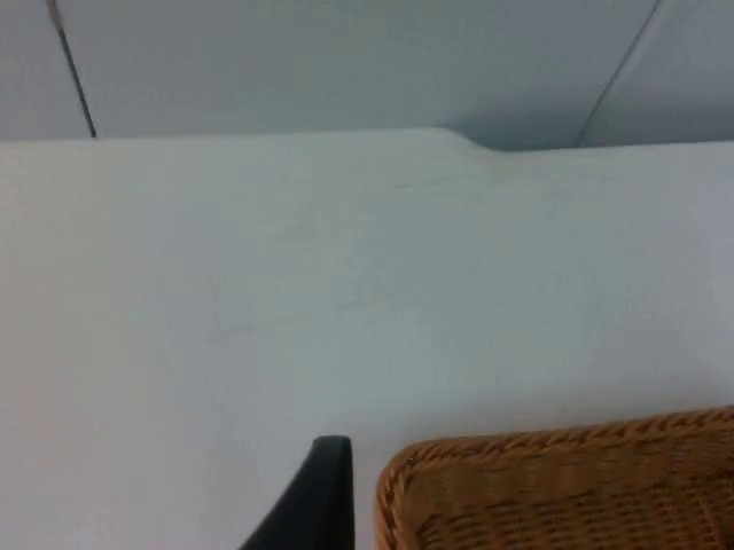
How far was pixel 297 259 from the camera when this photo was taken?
500 mm

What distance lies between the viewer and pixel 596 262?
533 millimetres

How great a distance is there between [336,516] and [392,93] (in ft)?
1.542

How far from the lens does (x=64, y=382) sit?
43.9 cm

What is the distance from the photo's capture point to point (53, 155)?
1.688 feet

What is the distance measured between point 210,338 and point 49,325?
0.331 feet

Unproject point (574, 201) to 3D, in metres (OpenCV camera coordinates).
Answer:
(0.160, -0.068, 0.558)

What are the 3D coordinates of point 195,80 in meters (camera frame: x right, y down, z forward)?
(-0.129, -0.152, 0.518)

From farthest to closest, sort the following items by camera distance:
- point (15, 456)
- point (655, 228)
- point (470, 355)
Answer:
point (655, 228)
point (470, 355)
point (15, 456)

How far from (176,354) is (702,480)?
1.141 ft

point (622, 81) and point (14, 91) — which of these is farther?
point (622, 81)

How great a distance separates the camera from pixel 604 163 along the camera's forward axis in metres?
0.581

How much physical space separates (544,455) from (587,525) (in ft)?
0.210

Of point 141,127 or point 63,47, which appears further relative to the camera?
point 141,127

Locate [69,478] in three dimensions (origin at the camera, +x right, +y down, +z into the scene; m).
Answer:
(-0.176, 0.111, 0.414)

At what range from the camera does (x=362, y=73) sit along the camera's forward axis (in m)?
0.535

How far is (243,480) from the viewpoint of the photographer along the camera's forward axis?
0.426 meters

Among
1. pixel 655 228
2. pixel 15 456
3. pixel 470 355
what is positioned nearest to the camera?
pixel 15 456

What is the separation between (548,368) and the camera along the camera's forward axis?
0.486 metres

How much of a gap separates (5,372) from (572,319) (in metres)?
0.378

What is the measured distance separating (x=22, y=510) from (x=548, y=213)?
0.410 metres

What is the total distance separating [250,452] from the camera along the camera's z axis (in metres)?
0.434
